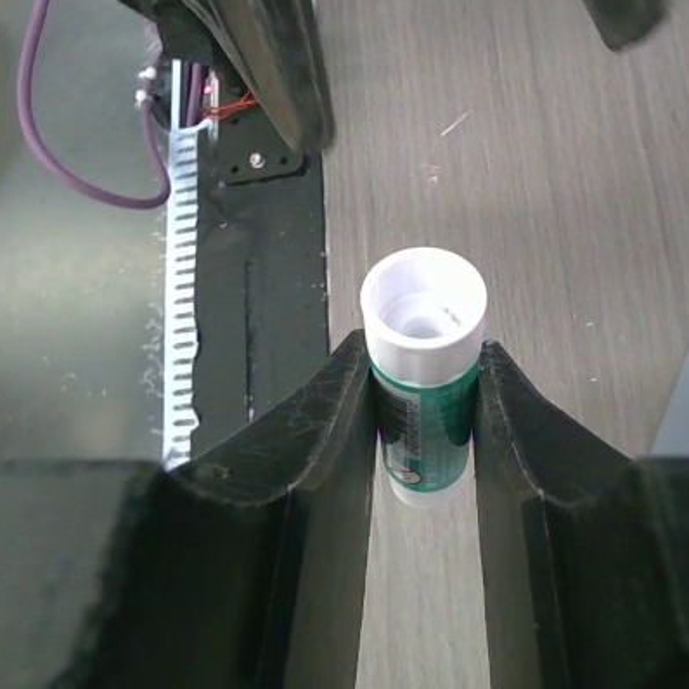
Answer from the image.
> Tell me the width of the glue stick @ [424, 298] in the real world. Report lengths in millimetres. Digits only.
17
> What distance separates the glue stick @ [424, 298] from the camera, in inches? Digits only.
4.5
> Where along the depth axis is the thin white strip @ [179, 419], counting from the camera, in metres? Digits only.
0.478
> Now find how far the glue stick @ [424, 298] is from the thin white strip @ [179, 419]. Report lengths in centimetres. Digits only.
41.8
